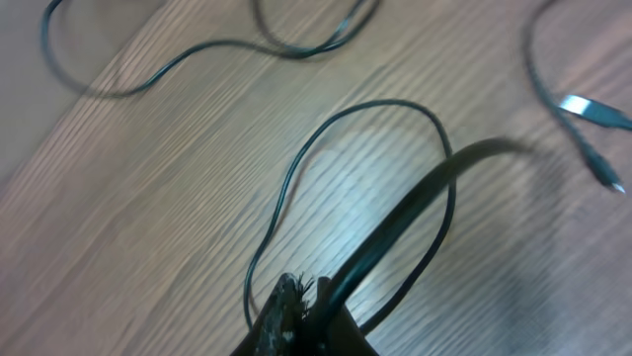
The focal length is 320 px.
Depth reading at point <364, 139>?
Depth: 30.2 centimeters.
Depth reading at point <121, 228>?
Depth: 35.9 centimeters.
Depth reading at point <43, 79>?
Depth: 35.7 centimeters.
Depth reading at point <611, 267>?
Depth: 24.1 centimeters.
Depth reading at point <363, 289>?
Depth: 28.4 centimeters.
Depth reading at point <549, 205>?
Depth: 25.6 centimeters.
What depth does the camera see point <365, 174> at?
Maybe 29.7 centimeters.
